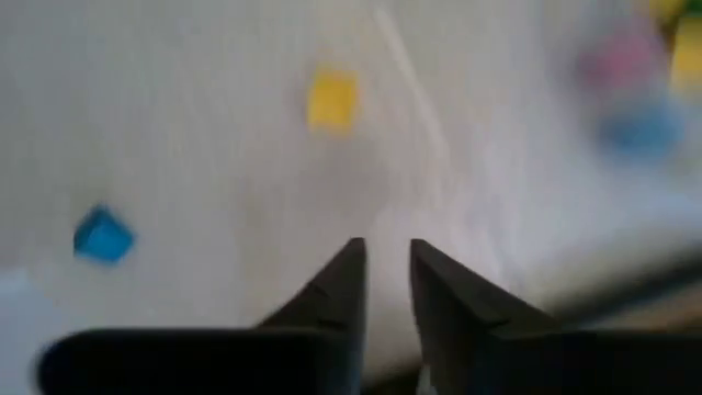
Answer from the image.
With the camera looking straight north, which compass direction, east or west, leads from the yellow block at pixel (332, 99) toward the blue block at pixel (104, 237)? west
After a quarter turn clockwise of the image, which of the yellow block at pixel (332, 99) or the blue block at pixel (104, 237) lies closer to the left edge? the blue block
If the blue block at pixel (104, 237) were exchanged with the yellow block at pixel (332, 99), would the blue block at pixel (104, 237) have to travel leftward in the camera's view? no
